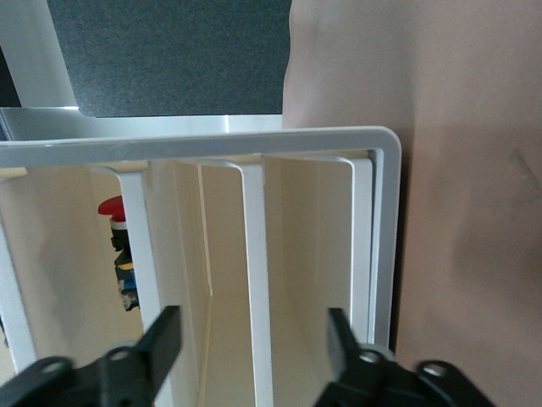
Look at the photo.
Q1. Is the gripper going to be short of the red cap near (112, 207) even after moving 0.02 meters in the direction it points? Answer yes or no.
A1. yes

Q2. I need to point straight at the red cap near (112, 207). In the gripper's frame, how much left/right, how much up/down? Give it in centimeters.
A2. The gripper should go 9.4 centimeters to the left and 5.8 centimeters up.

